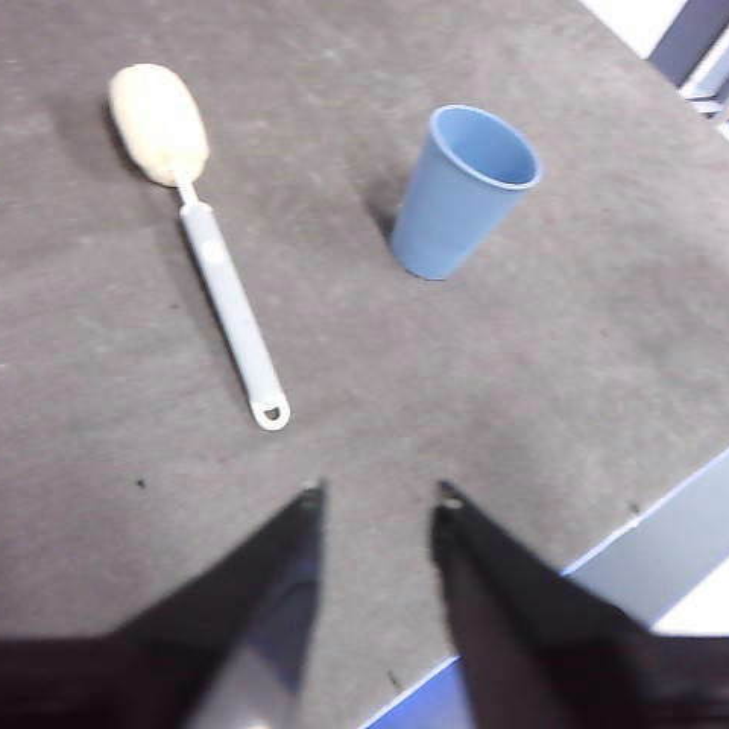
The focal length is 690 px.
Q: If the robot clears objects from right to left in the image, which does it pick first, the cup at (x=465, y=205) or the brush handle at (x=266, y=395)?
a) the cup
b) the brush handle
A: a
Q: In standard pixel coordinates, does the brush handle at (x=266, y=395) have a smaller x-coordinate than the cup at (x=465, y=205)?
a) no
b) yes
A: b
